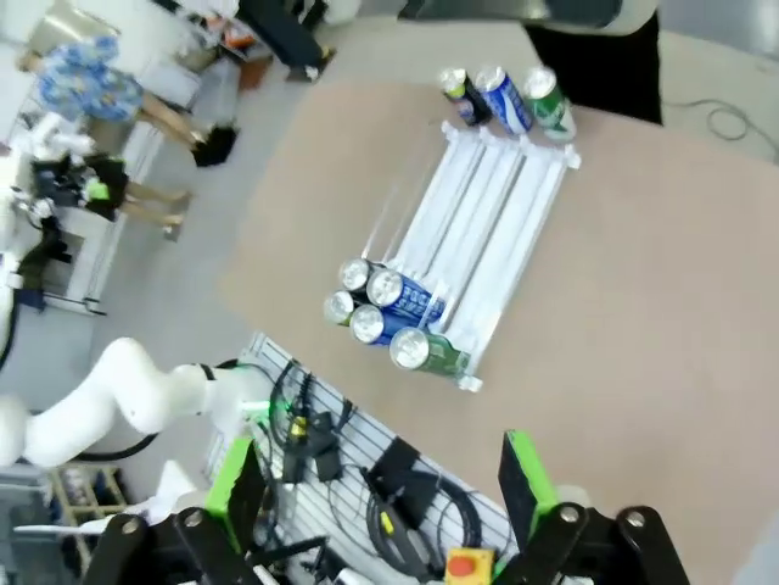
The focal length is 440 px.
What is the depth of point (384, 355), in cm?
72.4
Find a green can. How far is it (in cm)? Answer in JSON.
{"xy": [418, 350], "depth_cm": 52.8}
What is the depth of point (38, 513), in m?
2.026
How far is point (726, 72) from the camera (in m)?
1.192
